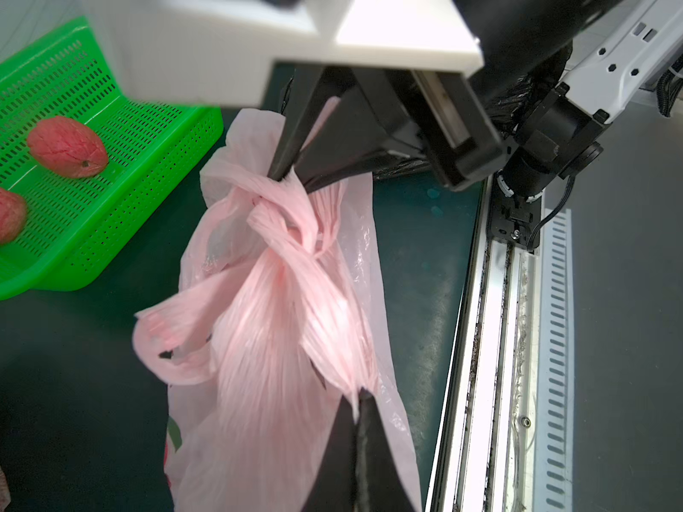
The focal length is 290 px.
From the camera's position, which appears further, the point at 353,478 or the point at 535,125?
the point at 535,125

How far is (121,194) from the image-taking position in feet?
1.080

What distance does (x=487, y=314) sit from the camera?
0.358 m

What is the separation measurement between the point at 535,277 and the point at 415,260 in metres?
0.164

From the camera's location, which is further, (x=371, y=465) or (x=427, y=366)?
(x=427, y=366)

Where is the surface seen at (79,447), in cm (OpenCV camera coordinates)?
(-26.6, 18.3, 31.3)

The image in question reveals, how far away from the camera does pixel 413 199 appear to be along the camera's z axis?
1.376 feet

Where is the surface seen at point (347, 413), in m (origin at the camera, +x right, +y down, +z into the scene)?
(0.002, 0.042, 0.083)

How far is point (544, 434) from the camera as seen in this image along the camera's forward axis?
1.007 ft

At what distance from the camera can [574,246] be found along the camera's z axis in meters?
0.387

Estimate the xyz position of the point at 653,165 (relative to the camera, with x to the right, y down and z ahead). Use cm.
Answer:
(51.5, -14.0, 43.8)

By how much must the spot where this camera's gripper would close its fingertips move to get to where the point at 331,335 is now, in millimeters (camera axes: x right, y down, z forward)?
(-9, -22, 7)

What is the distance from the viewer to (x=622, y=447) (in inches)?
11.78

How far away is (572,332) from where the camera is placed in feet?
1.130

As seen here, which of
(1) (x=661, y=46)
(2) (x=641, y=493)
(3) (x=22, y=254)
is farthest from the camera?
(3) (x=22, y=254)

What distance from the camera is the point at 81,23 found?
1.405 ft

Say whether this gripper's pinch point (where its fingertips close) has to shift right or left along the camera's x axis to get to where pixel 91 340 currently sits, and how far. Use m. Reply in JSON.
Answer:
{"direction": "left", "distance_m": 0.294}

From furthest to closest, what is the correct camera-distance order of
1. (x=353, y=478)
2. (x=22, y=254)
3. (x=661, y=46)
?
1. (x=22, y=254)
2. (x=661, y=46)
3. (x=353, y=478)

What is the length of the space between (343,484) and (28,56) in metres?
0.608

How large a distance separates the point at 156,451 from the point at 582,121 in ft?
1.788

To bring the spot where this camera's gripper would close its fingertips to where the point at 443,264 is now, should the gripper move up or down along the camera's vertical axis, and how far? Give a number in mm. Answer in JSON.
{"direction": "up", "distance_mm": 37}

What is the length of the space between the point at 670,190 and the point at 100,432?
0.822m

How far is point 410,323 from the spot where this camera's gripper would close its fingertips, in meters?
0.271

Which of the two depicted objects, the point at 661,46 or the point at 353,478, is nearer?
the point at 353,478

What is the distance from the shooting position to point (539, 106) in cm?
30.1

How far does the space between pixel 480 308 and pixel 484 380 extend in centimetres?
8.2

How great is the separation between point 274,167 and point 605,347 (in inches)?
17.08
